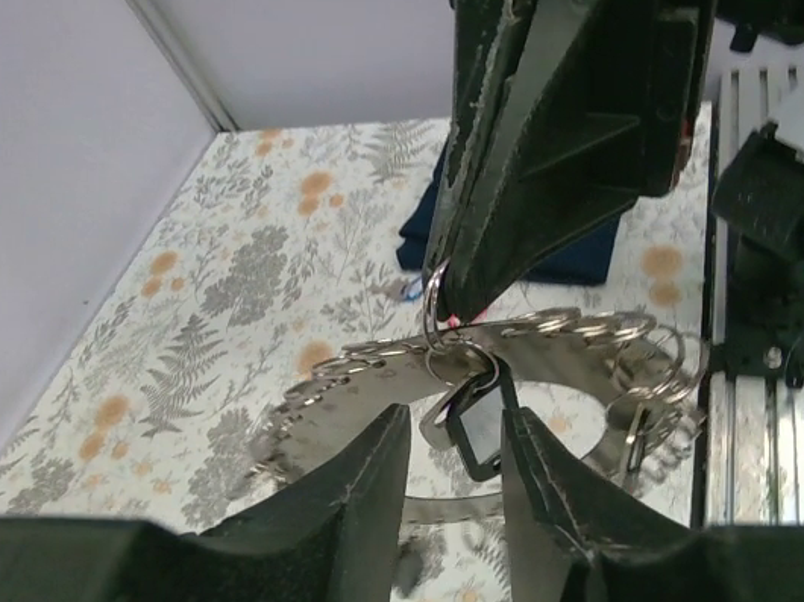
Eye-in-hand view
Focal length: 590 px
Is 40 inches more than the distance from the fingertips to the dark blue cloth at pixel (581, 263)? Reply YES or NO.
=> YES
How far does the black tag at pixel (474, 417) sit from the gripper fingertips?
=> 0.9 centimeters
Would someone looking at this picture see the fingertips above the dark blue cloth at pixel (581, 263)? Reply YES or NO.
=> NO
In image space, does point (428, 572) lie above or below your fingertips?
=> below
